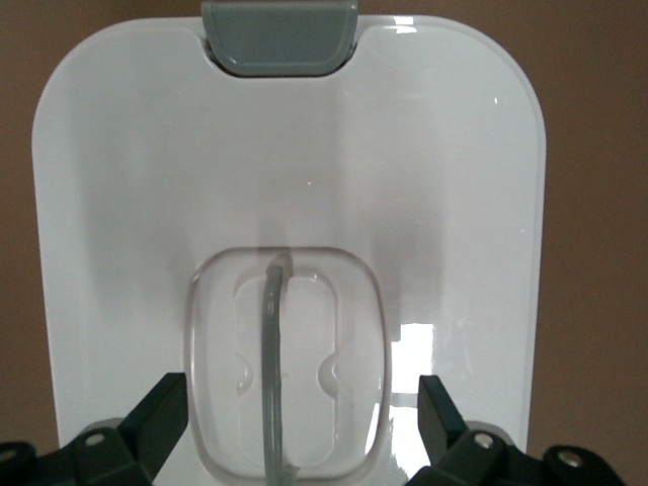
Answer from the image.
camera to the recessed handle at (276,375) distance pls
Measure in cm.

18.9 cm

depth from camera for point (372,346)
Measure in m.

0.185 m

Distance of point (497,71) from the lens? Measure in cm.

16.3 cm

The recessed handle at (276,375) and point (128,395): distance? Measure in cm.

7.3 cm

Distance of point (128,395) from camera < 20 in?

yep

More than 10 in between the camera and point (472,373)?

nope

